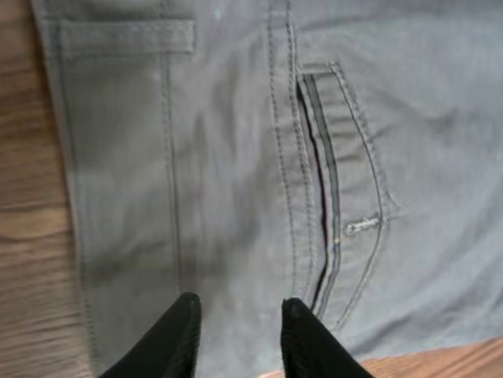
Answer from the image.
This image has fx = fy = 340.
Query: How much do the fingers need to go left or right to get in line with the grey cloth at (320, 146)? Answer in cm. A rough figure will do.
Result: Roughly 4 centimetres right.
Query: How far must the end effector move forward until its tips are level with the grey cloth? Answer in cm. A rough figure will do.
Result: The grey cloth is 9 centimetres ahead.
